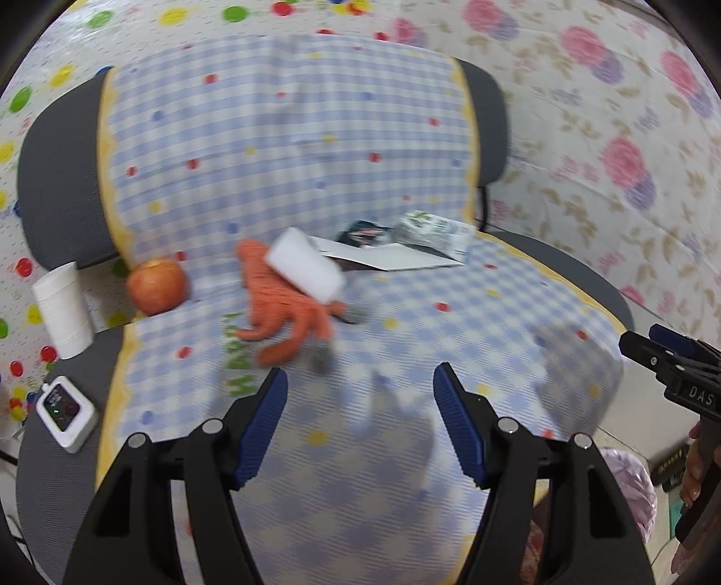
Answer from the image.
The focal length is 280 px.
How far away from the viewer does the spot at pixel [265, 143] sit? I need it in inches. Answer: 11.2
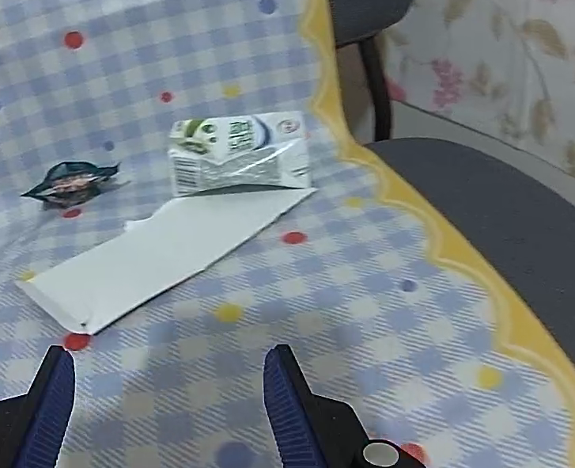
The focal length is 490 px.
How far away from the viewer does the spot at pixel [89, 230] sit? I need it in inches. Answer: 13.0
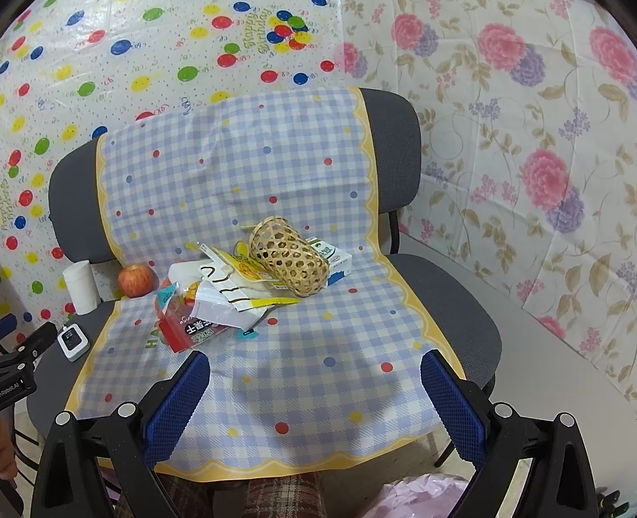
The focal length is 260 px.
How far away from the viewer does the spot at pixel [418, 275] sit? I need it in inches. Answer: 18.4
